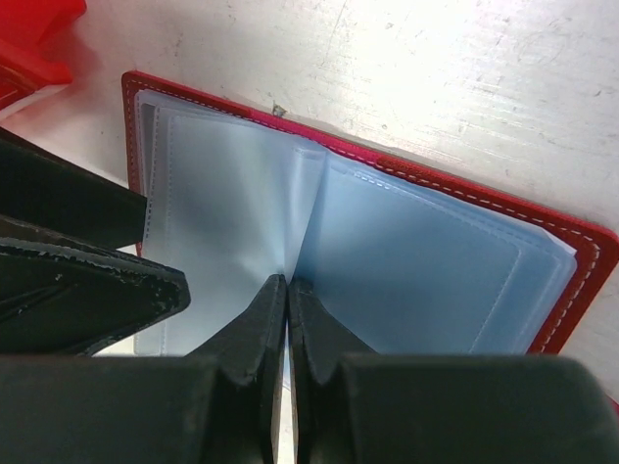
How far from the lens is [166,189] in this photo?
0.155m

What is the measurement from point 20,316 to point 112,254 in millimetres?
26

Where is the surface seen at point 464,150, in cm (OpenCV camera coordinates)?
(3.8, -2.0, 10.4)

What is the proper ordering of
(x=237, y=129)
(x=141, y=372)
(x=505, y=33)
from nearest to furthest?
1. (x=141, y=372)
2. (x=505, y=33)
3. (x=237, y=129)

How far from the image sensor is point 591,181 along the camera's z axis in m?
0.093

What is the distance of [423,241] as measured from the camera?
0.384 feet

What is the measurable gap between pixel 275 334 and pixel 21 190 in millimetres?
99

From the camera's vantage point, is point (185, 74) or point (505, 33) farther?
point (185, 74)

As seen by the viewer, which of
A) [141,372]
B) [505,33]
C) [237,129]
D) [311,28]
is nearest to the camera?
[141,372]

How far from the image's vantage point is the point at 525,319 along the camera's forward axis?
0.109m

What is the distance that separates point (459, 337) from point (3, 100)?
0.547 ft

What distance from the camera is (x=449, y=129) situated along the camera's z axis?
0.341 ft

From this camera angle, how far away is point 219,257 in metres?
0.154

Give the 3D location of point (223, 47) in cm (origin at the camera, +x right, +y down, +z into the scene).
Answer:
(-2.6, -5.6, 12.7)

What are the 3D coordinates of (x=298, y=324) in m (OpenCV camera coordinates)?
(-0.003, 0.021, 0.098)

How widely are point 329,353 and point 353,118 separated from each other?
0.065 m

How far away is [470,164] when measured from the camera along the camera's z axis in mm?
105

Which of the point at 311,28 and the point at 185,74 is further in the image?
the point at 185,74

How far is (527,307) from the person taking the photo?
4.23 inches

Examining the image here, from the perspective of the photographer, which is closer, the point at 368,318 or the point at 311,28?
the point at 311,28

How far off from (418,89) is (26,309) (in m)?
0.110

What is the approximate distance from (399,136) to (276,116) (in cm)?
3.8

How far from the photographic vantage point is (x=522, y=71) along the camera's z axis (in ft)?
0.299
